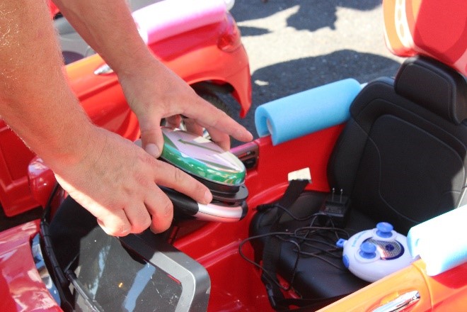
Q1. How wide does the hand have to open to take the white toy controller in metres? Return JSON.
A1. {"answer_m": 0.10}

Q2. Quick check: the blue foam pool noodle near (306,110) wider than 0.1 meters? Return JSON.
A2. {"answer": false}

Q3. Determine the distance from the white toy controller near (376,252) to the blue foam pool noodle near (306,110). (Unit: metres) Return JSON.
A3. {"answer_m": 0.28}

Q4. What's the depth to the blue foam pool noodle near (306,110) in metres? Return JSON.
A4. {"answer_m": 1.50}

